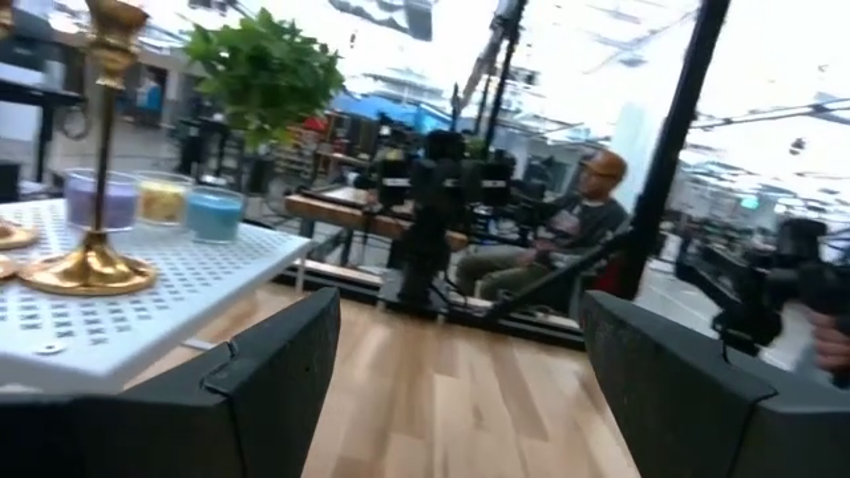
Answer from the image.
**Question:** How wide is the yellow jar candle from the gripper's point of view? [millimetres]
**Answer:** The width of the yellow jar candle is 41 mm.

**Question:** Say which is nearer to the lens: the yellow jar candle or the brass candle stick holder located at (93, 271).
**Answer:** Depth-wise, of the yellow jar candle and the brass candle stick holder located at (93, 271), the nearer is the brass candle stick holder.

